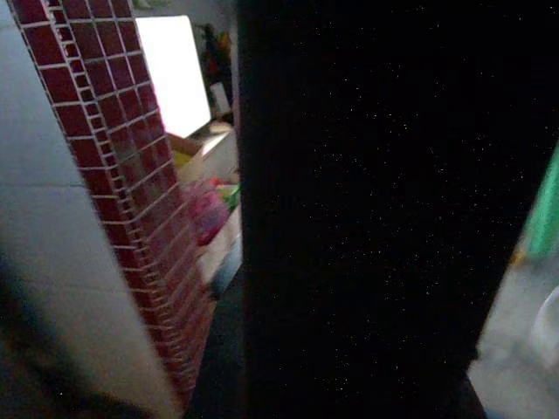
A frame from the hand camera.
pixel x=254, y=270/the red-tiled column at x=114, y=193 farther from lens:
The red-tiled column at x=114, y=193.
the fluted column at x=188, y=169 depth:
Not in the image.
